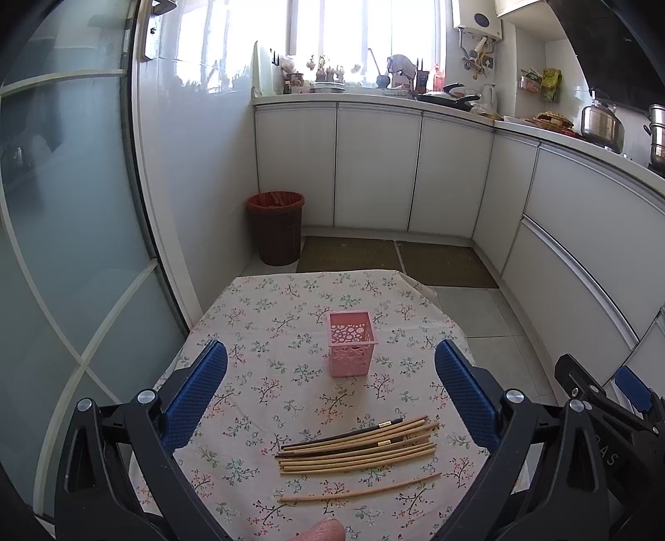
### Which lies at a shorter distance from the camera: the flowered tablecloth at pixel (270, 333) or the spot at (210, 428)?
spot at (210, 428)

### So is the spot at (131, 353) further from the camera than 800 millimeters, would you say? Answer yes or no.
No

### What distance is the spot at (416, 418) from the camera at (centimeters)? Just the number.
36.9

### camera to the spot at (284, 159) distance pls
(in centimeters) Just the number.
116.1

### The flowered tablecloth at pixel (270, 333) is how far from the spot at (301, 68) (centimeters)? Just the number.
168.7

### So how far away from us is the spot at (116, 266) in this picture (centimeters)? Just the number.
30.1

